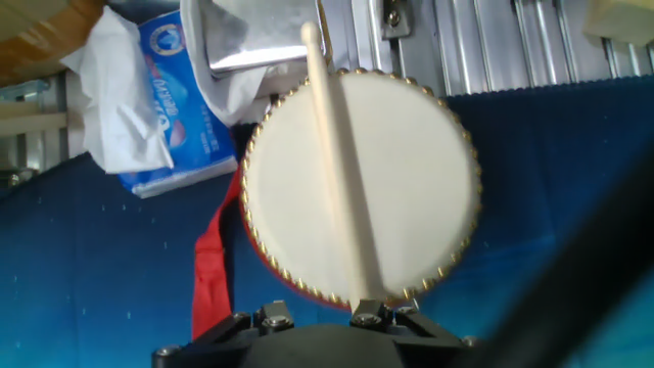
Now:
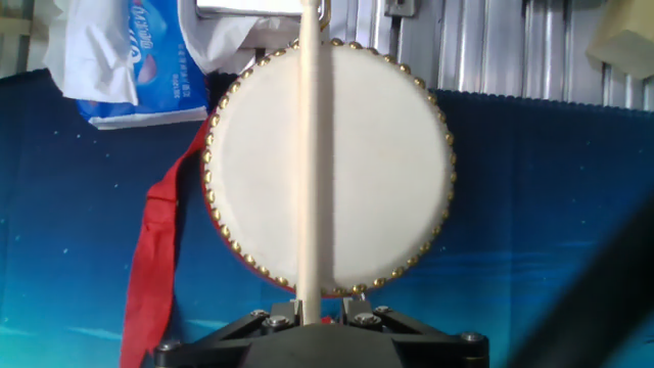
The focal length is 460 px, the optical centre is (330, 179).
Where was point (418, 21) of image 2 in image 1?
[415, 38]
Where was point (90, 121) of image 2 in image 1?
[133, 191]
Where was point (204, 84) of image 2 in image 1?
[230, 136]
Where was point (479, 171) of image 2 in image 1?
[505, 164]
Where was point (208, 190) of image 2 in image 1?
[252, 228]
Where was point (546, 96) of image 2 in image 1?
[553, 81]
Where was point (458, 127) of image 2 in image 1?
[473, 125]
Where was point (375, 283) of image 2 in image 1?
[425, 285]
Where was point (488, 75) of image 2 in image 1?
[493, 73]
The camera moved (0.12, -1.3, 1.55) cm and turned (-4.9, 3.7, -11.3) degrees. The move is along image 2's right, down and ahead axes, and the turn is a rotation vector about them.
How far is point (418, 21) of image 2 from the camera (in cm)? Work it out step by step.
Same point in image 1: (415, 38)
Lens distortion: small
Corrected for the turn = (415, 38) rotated by (4.9, -3.7, 11.3) degrees = (417, 13)
Parallax in y = 13 − 21 = -8 px, too small to triangulate
Depth by eye ≈ 41.8 cm
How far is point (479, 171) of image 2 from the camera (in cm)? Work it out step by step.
Same point in image 1: (505, 164)
Lens distortion: small
Corrected for the turn = (505, 164) rotated by (4.9, -3.7, 11.3) degrees = (476, 157)
Parallax in y = 157 − 171 = -14 px
Pixels from centre = 157 − 179 = -22 px
Depth = (focal length × move down − pixels from centre × move ahead) ÷ parallax = (460 × (-1.3) − (-22) × 1.55) ÷ (-14) = (-598 − (-34.1)) ÷ (-14) = -563.9 ÷ (-14) = 40.3 cm
